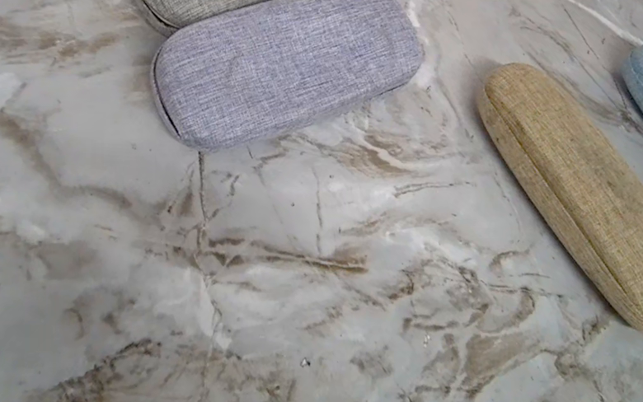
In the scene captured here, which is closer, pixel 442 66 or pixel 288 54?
pixel 288 54

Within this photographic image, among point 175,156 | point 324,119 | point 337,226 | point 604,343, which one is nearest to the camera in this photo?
point 175,156

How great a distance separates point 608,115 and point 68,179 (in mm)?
369

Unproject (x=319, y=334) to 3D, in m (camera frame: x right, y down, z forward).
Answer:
(-0.003, 0.053, 0.251)

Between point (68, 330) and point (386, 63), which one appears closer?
point (68, 330)

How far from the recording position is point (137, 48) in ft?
0.88

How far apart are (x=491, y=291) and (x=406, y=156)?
78 mm

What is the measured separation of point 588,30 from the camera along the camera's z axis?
0.46 metres

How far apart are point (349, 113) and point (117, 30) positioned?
133 mm

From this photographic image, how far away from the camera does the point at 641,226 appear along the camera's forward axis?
1.055 feet

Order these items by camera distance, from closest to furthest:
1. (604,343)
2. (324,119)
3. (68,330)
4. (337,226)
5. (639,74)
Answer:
(68,330) → (337,226) → (324,119) → (604,343) → (639,74)

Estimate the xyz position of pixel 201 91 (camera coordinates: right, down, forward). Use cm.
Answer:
(-5.4, -4.6, 23.8)

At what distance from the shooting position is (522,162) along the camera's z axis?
331mm

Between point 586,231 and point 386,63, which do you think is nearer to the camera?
point 386,63

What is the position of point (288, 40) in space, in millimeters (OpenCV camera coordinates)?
(-17, -75, 269)

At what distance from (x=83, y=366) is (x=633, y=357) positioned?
11.07 inches

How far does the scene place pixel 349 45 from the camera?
0.950 feet

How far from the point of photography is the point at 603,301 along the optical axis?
33.7cm

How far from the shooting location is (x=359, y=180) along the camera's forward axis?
29.7cm

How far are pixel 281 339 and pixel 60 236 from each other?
0.327 feet

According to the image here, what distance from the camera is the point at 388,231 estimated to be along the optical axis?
0.29 meters

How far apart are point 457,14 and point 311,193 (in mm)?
196

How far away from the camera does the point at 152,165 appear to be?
24.6cm
